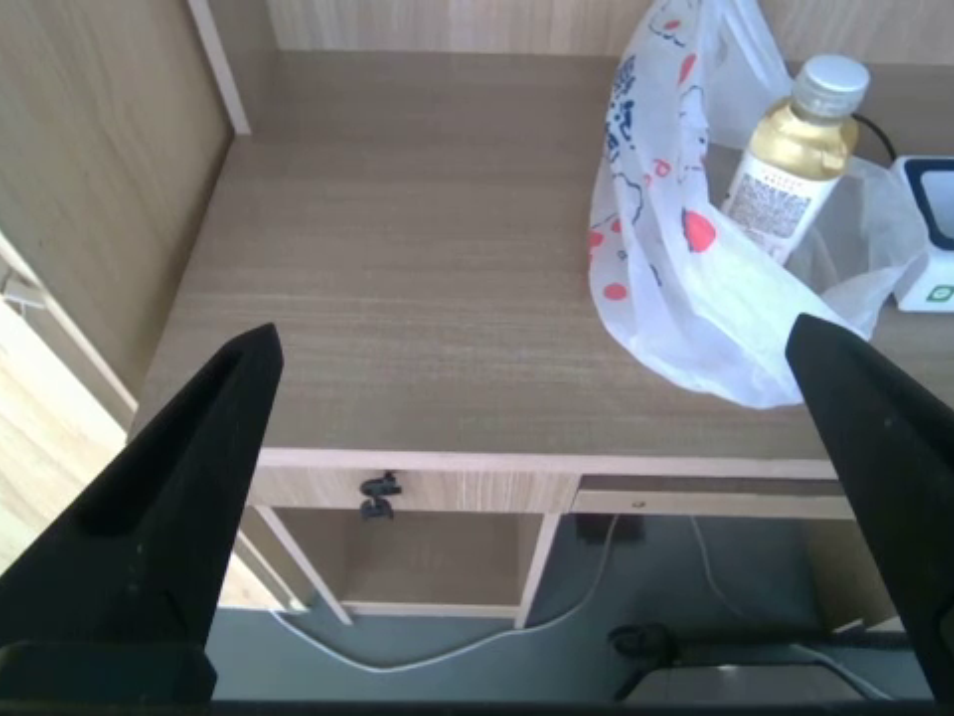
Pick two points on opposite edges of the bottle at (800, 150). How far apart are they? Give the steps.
Real size ≈ 5.8 cm
Opposite edges: (760, 125), (839, 175)
Apparent size = √((839 − 760)² + (175 − 125)²) = 93 px
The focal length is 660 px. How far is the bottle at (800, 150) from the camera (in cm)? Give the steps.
Distance from the camera = focal length × real size / apparent size = 660 × 5.8 / 93 = 41.2 cm
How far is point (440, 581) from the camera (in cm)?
99.7
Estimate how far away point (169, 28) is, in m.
0.51
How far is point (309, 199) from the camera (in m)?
0.57
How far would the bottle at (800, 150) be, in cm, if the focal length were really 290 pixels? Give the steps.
Distance from the camera = focal length × real size / apparent size = 290 × 5.8 / 93 = 18.1 cm
